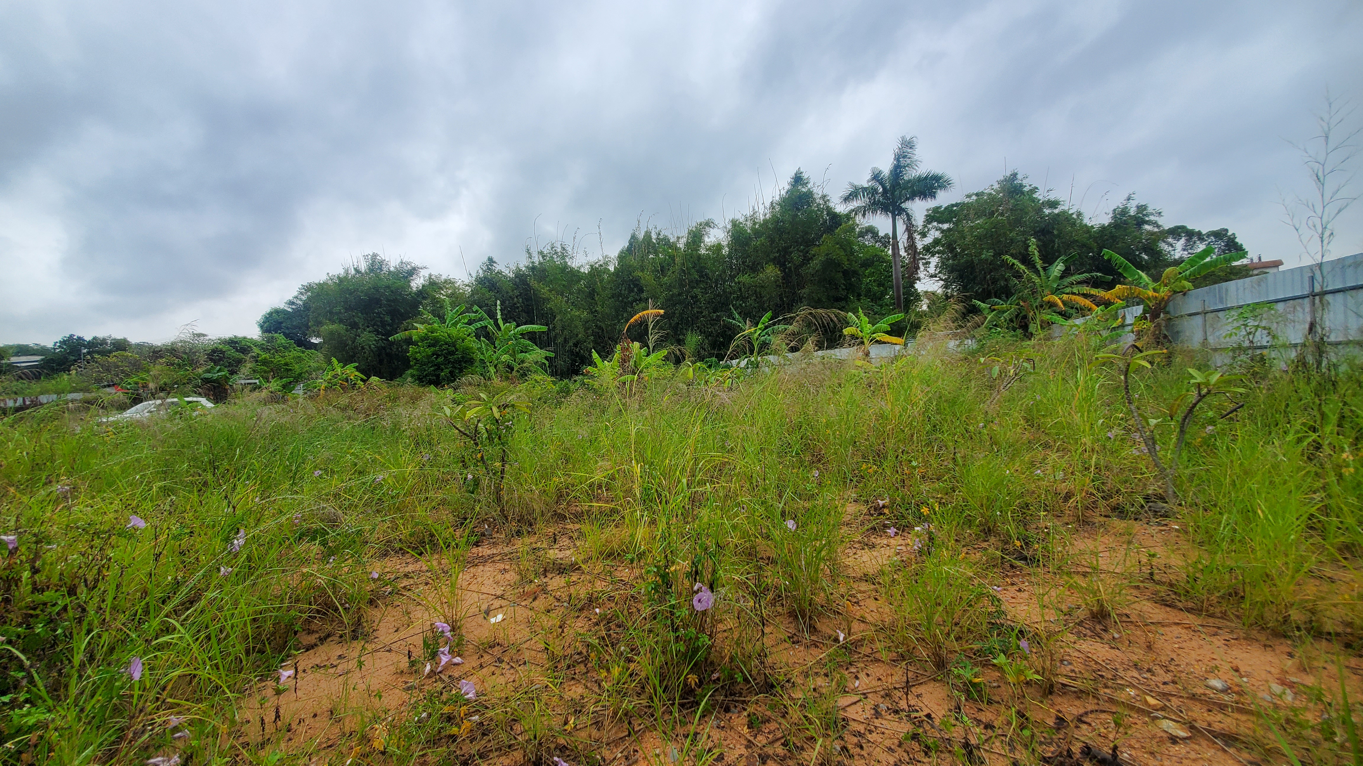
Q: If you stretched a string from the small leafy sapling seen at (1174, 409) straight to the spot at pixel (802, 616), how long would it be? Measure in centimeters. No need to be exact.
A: roughly 366 centimetres
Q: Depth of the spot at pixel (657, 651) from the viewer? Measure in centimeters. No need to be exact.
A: roughly 365 centimetres
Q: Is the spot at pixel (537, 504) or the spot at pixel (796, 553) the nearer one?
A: the spot at pixel (796, 553)
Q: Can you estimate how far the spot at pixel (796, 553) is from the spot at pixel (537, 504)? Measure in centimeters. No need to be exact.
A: roughly 240 centimetres
